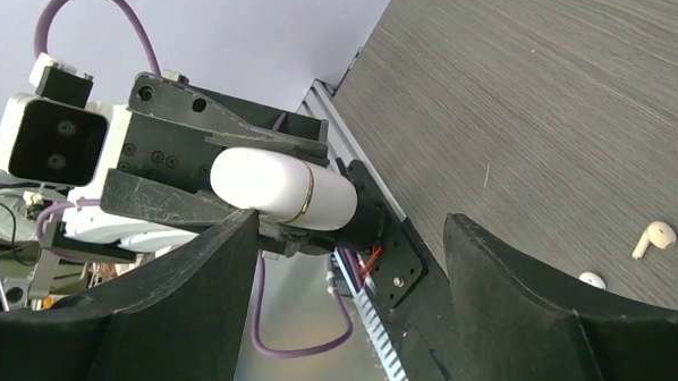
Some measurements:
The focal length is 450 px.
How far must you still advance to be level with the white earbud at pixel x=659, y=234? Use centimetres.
approx. 7.2 cm

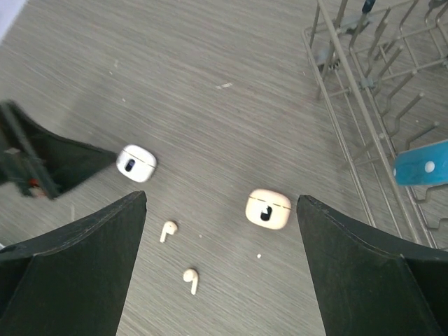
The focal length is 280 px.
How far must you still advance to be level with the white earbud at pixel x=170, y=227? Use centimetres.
approx. 8.8 cm

